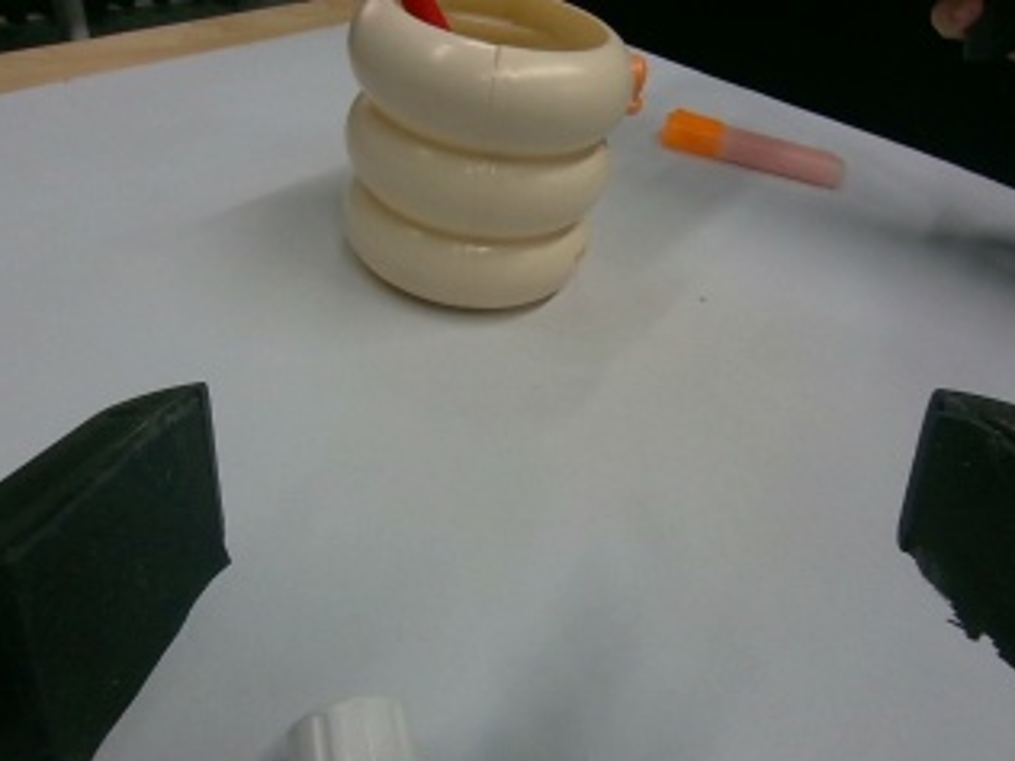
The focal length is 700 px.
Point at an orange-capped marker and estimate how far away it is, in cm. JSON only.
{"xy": [750, 149], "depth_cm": 43.6}
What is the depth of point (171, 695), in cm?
15.4
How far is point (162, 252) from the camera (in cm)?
27.2
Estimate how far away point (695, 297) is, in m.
0.317
